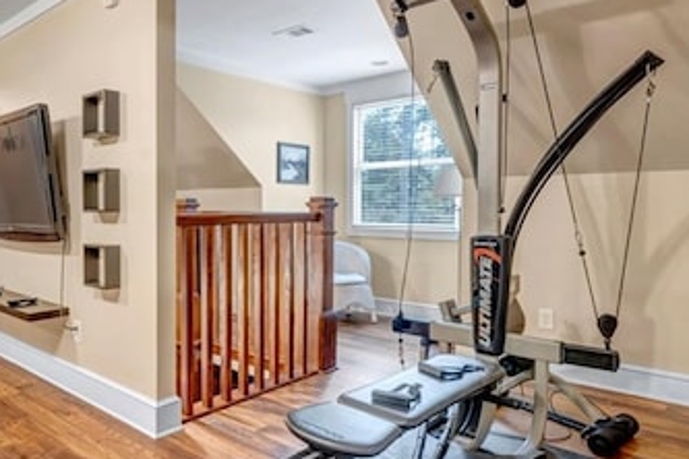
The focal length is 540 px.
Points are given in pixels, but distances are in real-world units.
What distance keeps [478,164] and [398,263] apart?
9.84 ft

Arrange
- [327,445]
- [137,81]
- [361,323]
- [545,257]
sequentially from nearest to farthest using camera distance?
[327,445] < [137,81] < [545,257] < [361,323]

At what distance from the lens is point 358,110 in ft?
19.3

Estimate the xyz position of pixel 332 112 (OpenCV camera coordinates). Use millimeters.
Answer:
(-198, -1308, 6090)

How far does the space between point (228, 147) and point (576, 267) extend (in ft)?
9.74

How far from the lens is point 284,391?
329 centimetres

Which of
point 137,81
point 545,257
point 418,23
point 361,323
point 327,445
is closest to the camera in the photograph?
point 327,445

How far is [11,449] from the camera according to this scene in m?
2.23

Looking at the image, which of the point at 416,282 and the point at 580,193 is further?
the point at 416,282

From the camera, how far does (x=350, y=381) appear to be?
3555 millimetres

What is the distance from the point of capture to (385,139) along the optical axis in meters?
5.73

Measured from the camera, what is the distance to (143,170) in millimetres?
2564

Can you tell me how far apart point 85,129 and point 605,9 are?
262 cm

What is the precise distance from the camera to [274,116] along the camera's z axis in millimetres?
5468

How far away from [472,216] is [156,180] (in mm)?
2495

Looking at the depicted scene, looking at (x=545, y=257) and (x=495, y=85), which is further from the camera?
(x=545, y=257)

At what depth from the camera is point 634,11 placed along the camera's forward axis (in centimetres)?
280

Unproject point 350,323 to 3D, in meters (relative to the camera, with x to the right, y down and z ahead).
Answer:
(0.00, 0.89, 5.26)

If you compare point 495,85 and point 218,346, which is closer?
point 495,85

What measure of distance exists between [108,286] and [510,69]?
2.51 m

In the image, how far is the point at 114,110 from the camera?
8.64 feet

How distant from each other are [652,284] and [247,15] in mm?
3001

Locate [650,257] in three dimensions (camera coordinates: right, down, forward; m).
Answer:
(1.68, 0.15, 3.59)
